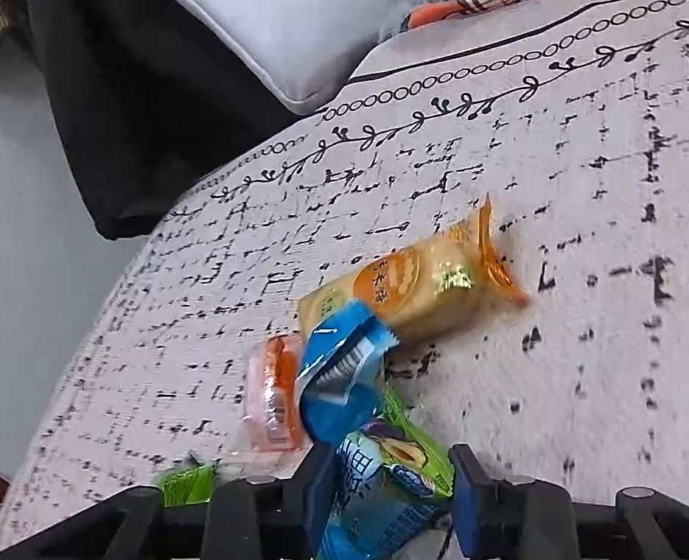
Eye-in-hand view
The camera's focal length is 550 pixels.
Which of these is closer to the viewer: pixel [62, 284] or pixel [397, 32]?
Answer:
Pixel [397, 32]
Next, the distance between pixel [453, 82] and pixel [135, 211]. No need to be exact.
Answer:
Roughly 378 mm
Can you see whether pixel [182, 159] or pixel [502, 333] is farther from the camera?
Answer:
Pixel [182, 159]
